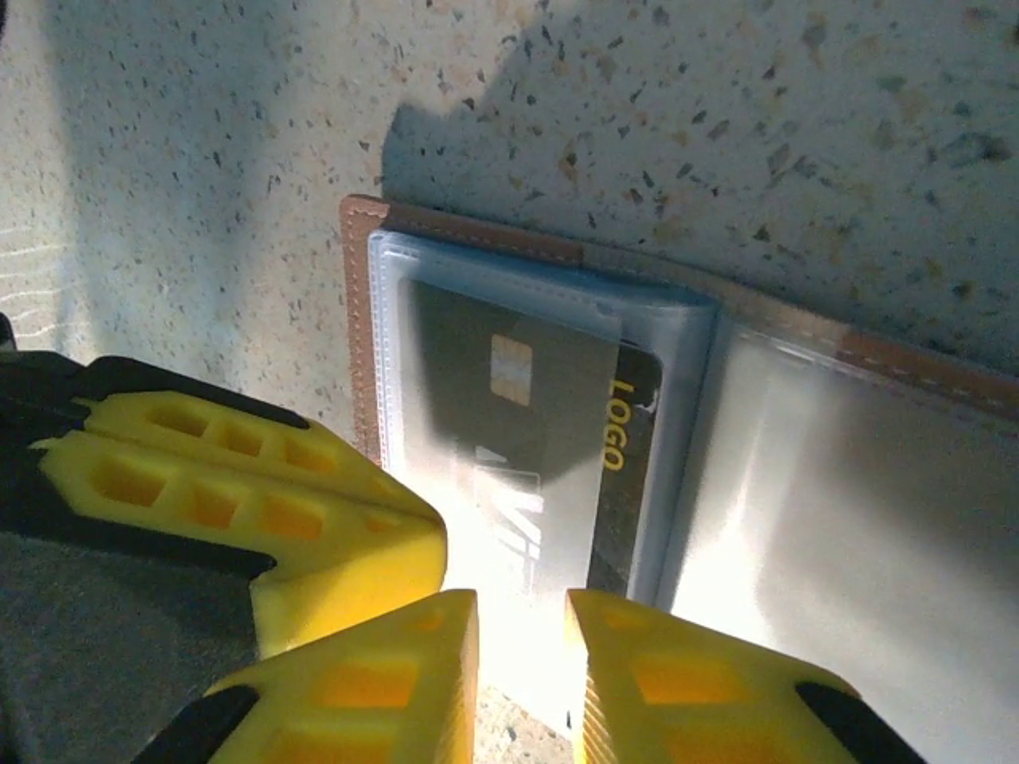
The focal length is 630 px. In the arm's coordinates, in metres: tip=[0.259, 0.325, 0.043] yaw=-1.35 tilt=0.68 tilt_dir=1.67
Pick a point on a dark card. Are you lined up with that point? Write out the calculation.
Dark card: pixel (534, 422)
Spot straight below the gripper: (589, 558)
Gap right in the picture ≈ -0.011 m
Gap up in the picture ≈ 0.023 m
Picture right, in the arm's axes = (cos(yaw), sin(yaw)) = (cos(-1.35), sin(-1.35)) = (0.219, -0.976)
Picture up, in the arm's axes = (-sin(yaw), cos(yaw)) = (0.976, 0.219)
Move = gap right * picture right + gap up * picture up = -0.011 * (0.219, -0.976) + 0.023 * (0.976, 0.219) = (0.020, 0.016) m
Target = tip + move = (0.259, 0.325) + (0.020, 0.016) = (0.279, 0.341) m
Length of the move = sqrt(0.020^2 + 0.016^2) = 0.026 m
Lined up (within 0.02 m)? 0.026 >= 0.02, so no
